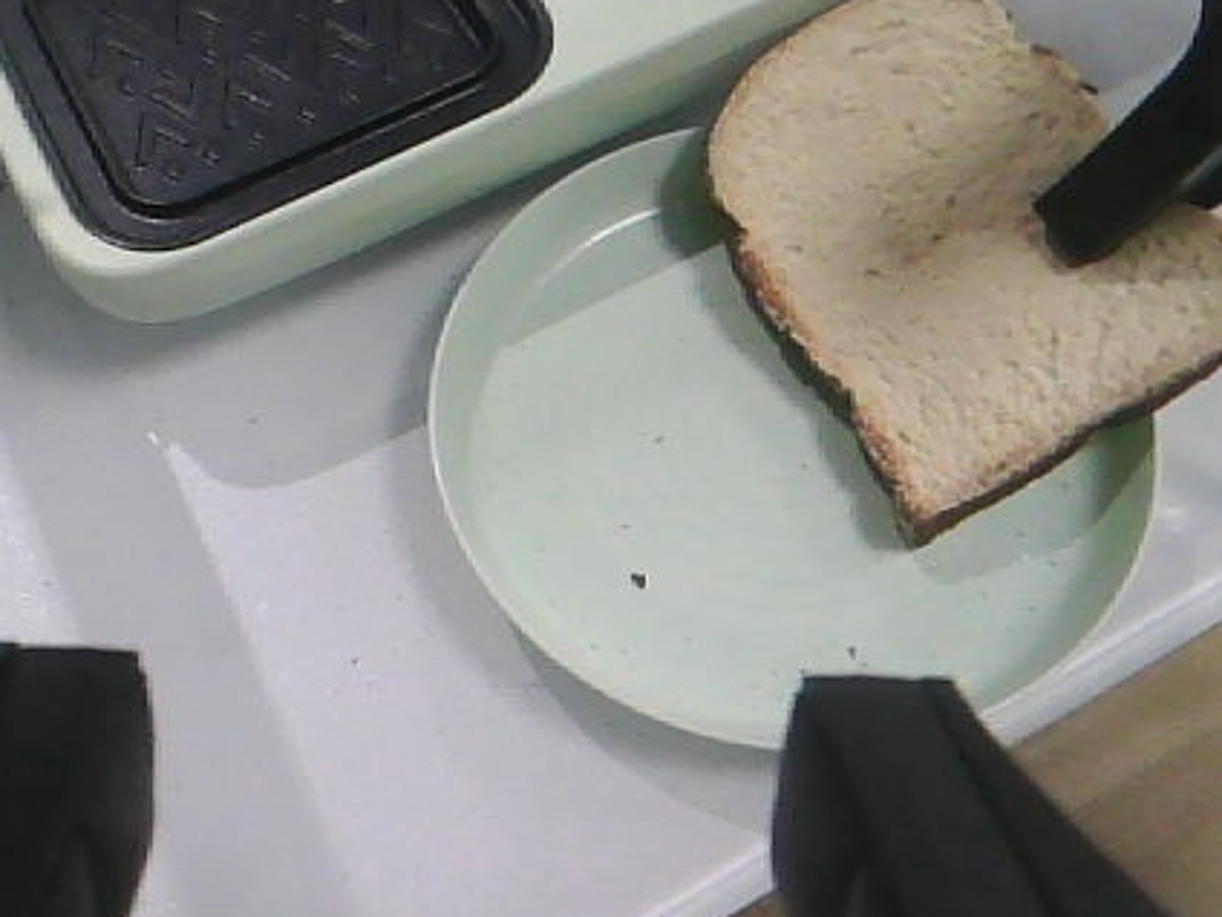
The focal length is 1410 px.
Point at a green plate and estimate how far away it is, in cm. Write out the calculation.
Location: (658, 497)
Endpoints: (462, 291), (1048, 669)
Size in pixels = √((1048 − 462)² + (669 − 291)²) = 697 px
True size ≈ 17.7 cm
Distance = focal length × true size ÷ size in pixels = 1410 × 17.7 ÷ 697 = 35.8 cm
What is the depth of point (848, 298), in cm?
37.3
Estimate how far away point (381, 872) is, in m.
0.339
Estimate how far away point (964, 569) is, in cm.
36.0
